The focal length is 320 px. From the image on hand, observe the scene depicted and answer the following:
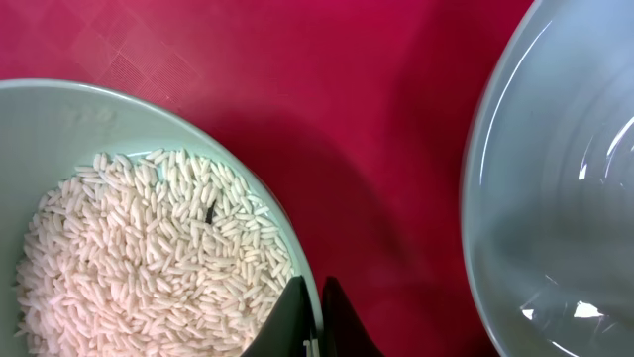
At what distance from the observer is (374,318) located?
0.12 m

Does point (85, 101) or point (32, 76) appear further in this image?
point (32, 76)

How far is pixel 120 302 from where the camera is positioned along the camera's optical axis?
10.5cm

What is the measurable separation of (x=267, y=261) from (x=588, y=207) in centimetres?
11.3

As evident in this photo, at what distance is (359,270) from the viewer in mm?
117

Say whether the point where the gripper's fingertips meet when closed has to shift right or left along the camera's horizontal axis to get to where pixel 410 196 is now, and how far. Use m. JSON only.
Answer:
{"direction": "right", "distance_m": 0.034}

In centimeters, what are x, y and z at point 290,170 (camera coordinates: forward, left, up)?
(11.1, 0.9, 0.3)

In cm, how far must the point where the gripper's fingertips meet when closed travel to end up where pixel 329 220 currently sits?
2.7

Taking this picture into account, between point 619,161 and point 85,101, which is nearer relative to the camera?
point 85,101

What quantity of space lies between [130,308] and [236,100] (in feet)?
0.25

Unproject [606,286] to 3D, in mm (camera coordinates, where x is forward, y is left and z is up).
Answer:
(114, -104, -38)

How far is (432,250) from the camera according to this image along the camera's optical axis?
0.380 feet

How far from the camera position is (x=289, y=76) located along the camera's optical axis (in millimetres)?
106

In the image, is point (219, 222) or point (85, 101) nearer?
point (85, 101)

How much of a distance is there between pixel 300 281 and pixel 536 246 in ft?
0.28

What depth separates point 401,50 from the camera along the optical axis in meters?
0.10

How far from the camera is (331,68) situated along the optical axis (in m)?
0.10

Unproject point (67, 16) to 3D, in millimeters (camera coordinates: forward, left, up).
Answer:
(103, 81, 53)

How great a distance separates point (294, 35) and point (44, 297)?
0.391 ft

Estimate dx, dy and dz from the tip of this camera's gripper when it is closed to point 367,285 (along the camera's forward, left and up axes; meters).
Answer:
(0.023, -0.019, -0.005)

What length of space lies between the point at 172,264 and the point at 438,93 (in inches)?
4.08

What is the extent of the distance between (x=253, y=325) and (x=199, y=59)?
0.09m

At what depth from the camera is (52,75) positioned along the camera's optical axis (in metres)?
0.11

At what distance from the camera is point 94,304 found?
4.13 inches

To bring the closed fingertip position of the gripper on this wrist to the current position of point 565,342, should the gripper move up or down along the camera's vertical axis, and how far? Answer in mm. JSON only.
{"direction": "down", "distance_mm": 26}
